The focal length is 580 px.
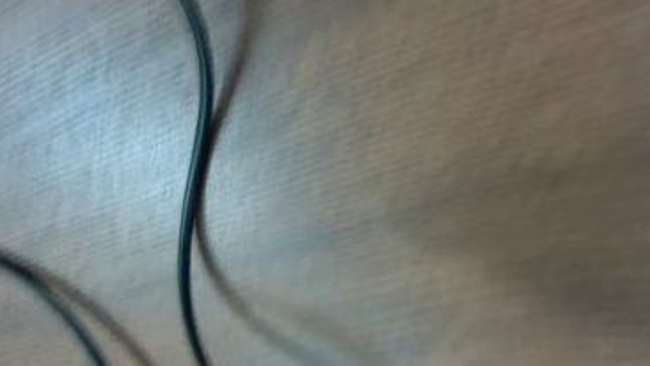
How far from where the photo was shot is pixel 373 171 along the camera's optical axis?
0.14 meters

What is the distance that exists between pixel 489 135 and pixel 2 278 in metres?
0.16

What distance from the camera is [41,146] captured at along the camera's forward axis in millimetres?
170

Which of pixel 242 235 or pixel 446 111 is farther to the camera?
pixel 242 235

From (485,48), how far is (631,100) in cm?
3.1

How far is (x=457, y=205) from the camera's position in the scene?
0.445 feet

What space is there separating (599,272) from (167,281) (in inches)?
4.56

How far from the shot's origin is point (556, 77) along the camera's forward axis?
12.2 centimetres

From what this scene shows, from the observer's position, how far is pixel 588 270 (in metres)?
0.13

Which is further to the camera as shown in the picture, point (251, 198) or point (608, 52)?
point (251, 198)

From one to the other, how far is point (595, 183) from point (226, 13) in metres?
0.09

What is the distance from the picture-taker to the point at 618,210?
0.409 ft

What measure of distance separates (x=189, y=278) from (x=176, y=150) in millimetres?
38

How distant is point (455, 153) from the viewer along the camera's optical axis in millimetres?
133

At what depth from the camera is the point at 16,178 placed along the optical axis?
0.581ft

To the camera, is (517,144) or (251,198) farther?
(251,198)

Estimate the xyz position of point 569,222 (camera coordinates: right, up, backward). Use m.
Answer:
(0.054, -0.009, -0.129)

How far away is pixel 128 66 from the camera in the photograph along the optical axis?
0.506 ft

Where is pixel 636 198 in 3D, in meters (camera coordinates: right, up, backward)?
(0.066, -0.003, -0.123)

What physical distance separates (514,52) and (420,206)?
0.04m

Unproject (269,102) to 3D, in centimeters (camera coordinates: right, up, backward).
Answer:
(-1.4, 2.0, -14.4)
